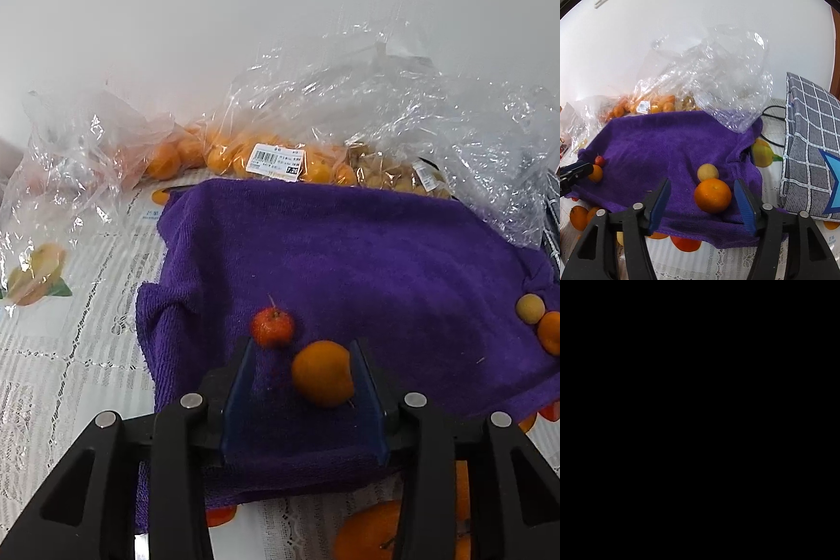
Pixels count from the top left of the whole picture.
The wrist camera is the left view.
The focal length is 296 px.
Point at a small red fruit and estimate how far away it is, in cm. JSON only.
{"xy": [272, 328], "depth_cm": 15.1}
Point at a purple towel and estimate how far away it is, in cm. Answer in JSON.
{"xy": [355, 263], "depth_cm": 22.5}
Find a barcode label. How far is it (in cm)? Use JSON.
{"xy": [277, 162], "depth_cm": 29.6}
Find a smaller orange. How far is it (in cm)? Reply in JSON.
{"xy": [322, 373], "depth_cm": 12.9}
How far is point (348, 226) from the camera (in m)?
0.254
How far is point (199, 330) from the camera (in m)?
0.144
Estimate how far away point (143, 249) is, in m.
0.206
